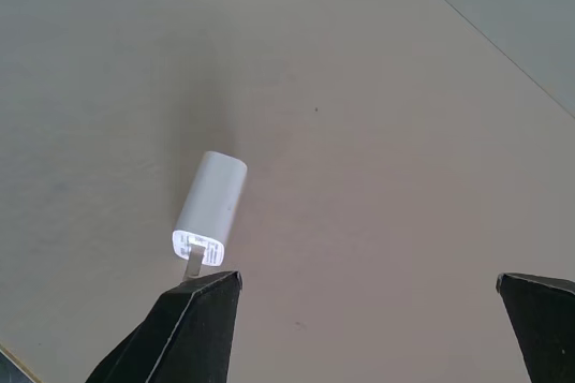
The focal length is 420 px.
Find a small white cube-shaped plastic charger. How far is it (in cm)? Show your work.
Location: (206, 218)
Opposite edges: (185, 201), (234, 215)
Size in the image = sqrt((234 - 185)^2 + (215 - 201)^2) = 51 px
Real size ≈ 2.4 cm
Depth = focal length * real size / size in the image = 420 * 2.4 / 51 = 19.8 cm
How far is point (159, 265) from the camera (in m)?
0.22
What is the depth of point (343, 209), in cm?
26.7
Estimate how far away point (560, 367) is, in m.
0.08
